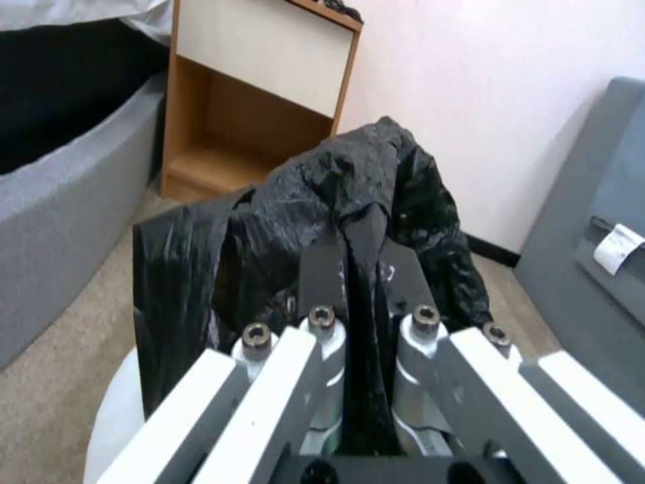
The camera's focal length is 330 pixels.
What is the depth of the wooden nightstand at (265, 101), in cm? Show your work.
Physical size ≈ 40.9 cm
Opposite edges: (167, 95), (342, 107)
Size in the image = √((342 − 167)² + (107 − 95)²) = 175 px
Distance from the camera = focal length × physical size / size in the image = 330 × 40.9 / 175 = 77.1 cm
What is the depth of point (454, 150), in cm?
115.1
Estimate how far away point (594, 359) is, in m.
0.884
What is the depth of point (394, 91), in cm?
108.8
